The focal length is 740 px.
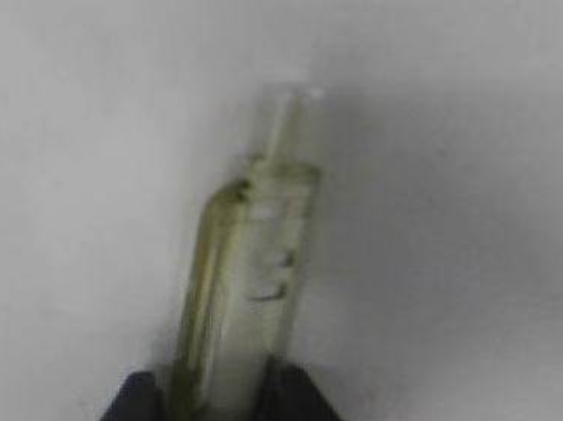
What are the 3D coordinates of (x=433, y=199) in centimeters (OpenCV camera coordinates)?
(2.3, -0.2, 11.3)

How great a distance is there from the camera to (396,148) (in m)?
0.111

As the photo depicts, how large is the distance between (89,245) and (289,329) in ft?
0.114

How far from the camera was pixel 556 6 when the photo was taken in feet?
0.349

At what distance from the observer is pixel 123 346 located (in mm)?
120

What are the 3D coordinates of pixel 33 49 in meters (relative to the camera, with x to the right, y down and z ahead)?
(-0.037, -0.024, 0.109)

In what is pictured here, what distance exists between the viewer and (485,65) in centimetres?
10.8

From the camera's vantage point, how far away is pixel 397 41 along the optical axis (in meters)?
0.108

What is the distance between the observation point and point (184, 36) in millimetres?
108

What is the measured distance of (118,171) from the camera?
113 mm

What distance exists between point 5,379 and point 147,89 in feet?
0.181

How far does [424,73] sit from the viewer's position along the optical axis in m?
0.109

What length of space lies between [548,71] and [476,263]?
0.095 feet

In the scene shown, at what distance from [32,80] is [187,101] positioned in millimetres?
24

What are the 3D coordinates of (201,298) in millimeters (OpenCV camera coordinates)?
(-11, 12, 100)

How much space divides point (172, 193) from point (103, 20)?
0.027m

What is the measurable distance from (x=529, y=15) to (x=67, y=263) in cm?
7.7

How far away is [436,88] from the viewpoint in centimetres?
10.9
